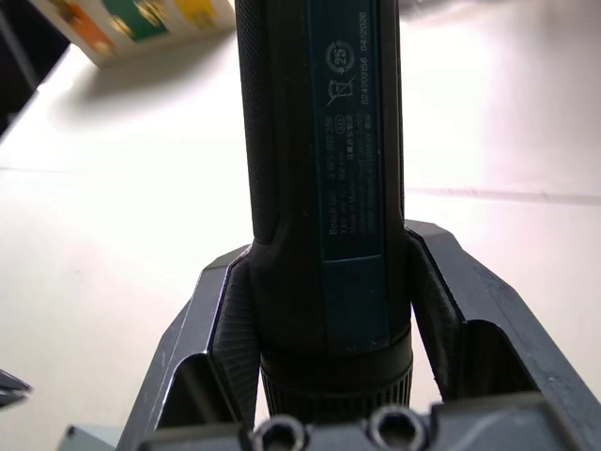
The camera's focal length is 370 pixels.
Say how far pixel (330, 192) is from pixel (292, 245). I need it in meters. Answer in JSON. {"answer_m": 0.013}
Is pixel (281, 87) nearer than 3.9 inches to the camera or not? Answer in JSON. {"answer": true}
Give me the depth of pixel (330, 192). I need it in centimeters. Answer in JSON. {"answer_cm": 6.8}
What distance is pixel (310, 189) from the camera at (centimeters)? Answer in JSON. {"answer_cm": 6.8}
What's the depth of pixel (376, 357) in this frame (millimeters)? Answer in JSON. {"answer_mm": 78}
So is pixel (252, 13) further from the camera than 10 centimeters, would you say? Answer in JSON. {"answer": false}
